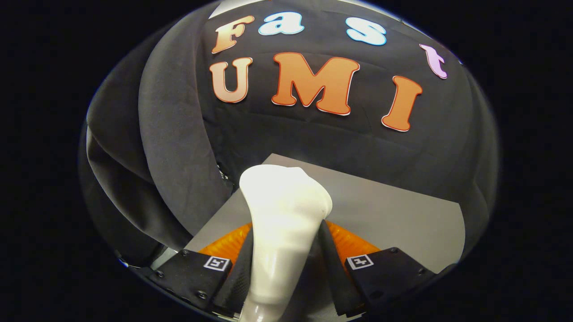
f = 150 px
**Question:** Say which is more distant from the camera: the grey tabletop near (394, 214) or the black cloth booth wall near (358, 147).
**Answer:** The black cloth booth wall, it's more distant.

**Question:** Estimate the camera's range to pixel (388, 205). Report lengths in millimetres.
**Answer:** The camera is 198 mm from pixel (388, 205).

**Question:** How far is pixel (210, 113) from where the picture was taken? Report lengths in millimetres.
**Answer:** The depth is 761 mm.

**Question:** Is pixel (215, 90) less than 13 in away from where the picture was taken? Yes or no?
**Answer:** no

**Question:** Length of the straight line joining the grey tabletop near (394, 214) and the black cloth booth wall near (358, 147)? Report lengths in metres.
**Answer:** Estimated: 0.608 m.

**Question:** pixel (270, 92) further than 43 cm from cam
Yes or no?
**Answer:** yes

